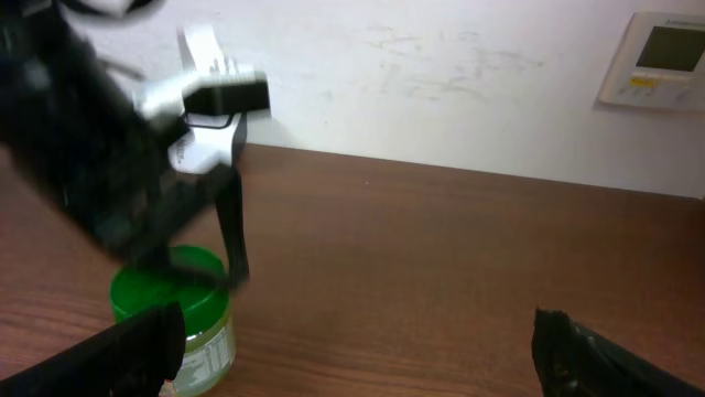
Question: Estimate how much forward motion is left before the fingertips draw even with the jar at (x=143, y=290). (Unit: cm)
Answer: 9.3 cm

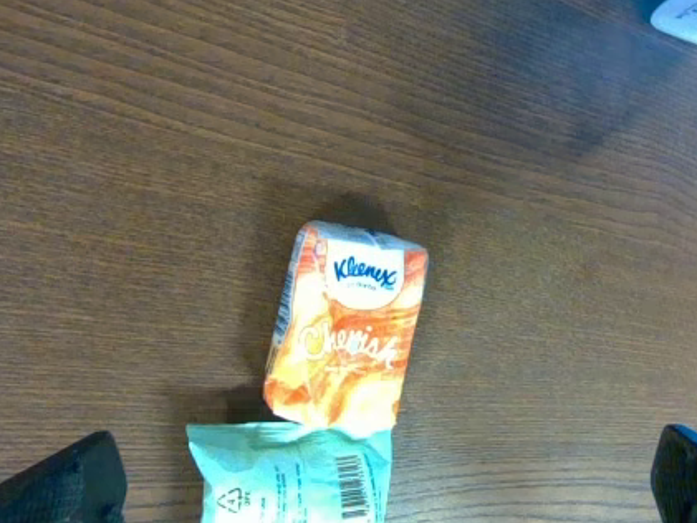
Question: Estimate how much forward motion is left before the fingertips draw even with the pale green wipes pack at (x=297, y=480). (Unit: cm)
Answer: 7.6 cm

